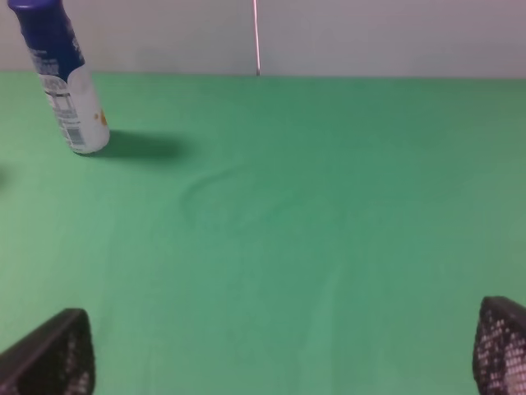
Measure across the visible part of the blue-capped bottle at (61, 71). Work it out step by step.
True size: about 4.9 cm
Endpoints: (40, 80), (84, 62)
Size in the image = sqrt((84 - 40)^2 + (80 - 62)^2) = 48 px
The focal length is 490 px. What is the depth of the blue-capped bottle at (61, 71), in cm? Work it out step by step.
Depth = focal length * true size / size in the image = 490 * 4.9 / 48 = 50.0 cm
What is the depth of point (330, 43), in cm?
67.3
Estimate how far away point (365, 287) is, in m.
0.428
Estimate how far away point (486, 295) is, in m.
0.419
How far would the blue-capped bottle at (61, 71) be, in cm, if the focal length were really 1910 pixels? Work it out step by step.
Depth = focal length * true size / size in the image = 1910 * 4.9 / 48 = 195.0 cm
